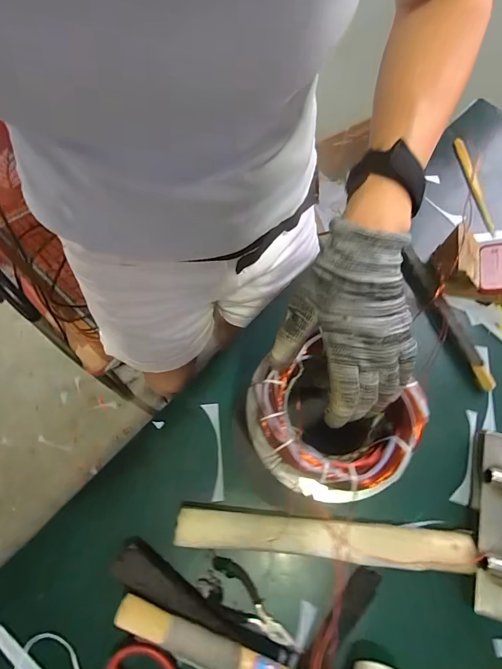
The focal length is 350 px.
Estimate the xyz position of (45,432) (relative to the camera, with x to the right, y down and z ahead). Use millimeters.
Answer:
(-663, 315, 1123)

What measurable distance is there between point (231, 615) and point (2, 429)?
1061 mm

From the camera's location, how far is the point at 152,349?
0.54 m

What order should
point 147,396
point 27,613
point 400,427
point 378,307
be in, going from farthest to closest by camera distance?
point 147,396 > point 27,613 > point 400,427 > point 378,307

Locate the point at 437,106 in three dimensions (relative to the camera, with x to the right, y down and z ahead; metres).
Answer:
(0.137, -0.168, 0.256)

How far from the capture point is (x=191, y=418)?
18.48 inches

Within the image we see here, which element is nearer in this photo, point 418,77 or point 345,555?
point 418,77

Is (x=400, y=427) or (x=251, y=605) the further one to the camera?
(x=251, y=605)

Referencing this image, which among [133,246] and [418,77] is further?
[133,246]

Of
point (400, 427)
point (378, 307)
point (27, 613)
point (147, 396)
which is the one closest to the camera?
point (378, 307)

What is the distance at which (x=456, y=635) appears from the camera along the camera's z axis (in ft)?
1.26

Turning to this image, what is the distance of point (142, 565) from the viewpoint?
1.247 ft

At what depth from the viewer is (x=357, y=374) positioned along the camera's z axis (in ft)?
0.82

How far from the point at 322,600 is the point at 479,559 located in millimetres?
179

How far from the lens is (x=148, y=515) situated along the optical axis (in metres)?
0.43

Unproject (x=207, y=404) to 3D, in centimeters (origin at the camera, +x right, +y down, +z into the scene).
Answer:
(-5.9, 9.5, 47.2)

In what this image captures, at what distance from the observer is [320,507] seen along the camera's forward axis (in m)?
0.42

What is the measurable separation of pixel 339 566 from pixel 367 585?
3.5cm

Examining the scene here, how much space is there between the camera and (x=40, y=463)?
1.09 metres

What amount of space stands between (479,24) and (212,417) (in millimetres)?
454

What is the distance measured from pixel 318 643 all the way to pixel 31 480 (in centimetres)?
103.0

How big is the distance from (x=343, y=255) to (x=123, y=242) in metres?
0.22

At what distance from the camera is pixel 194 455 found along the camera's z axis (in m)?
0.46
